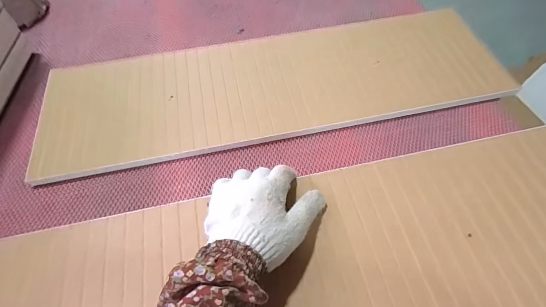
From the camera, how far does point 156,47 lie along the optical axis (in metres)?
0.575

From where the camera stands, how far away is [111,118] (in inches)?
18.78

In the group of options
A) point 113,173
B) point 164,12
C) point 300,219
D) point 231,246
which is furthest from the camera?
point 164,12

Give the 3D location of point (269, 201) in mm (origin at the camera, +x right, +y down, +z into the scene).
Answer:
(-3, 47, 301)

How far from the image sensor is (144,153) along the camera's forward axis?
0.451 meters

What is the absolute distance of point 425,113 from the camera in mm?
484

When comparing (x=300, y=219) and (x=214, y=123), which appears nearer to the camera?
(x=300, y=219)

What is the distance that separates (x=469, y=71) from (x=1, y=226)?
732 millimetres

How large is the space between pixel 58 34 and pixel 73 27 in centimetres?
3.0

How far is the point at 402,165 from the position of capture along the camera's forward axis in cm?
37.8

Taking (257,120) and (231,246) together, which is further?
(257,120)

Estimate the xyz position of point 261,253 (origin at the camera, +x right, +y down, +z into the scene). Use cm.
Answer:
(-1.0, 8.7, 26.5)

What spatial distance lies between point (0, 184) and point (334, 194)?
0.474 m

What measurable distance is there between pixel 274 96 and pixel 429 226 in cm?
29.2

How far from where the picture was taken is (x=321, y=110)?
482mm

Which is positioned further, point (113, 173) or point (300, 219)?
point (113, 173)

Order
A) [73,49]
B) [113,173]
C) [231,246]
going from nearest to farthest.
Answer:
[231,246] < [113,173] < [73,49]

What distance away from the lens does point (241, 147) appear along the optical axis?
1.524ft

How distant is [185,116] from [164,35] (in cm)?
22.2

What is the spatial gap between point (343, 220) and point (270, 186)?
9.5 centimetres

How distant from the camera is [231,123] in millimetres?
473

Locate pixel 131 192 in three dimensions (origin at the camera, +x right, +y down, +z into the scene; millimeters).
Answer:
(-200, 55, 432)

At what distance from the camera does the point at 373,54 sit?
1.768 feet
